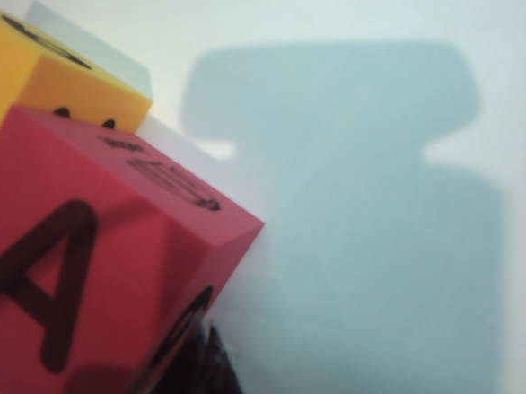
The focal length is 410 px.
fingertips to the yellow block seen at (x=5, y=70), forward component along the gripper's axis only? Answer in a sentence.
Ignoring sideways offset, the yellow block seen at (x=5, y=70) is ahead of the fingertips along the tool axis by 0.7 in.
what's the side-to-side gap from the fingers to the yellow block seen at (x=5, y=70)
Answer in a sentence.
Lining my fingers up with the yellow block seen at (x=5, y=70) takes a sideways move of 1.5 in left.
